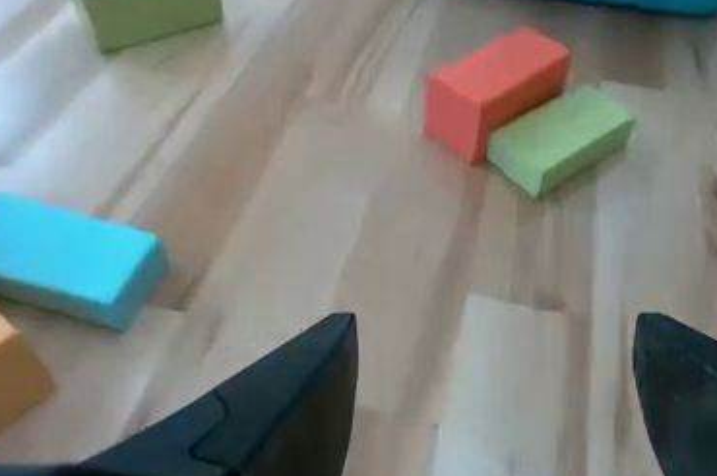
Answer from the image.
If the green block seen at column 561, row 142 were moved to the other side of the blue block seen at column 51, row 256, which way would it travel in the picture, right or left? left
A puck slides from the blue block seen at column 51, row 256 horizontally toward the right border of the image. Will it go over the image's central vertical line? yes
